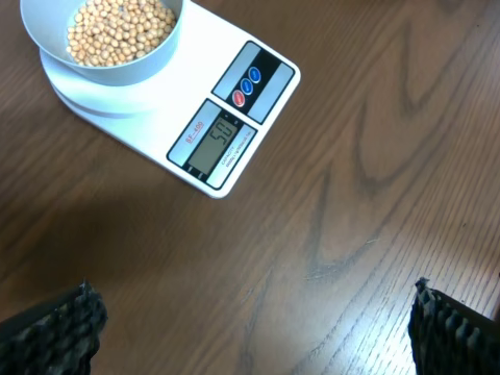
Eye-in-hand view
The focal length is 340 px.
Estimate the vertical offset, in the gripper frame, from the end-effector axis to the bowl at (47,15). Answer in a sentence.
The gripper should go 7.8 centimeters up.
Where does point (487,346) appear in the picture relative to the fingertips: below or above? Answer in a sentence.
In the picture, point (487,346) is below the fingertips.
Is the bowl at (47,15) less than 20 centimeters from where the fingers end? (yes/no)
no
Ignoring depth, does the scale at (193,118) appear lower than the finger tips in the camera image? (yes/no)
No.
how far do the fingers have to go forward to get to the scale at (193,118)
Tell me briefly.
22.7 centimeters or so.
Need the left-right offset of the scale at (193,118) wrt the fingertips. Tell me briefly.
Best guess: 5.9 centimeters to the left.
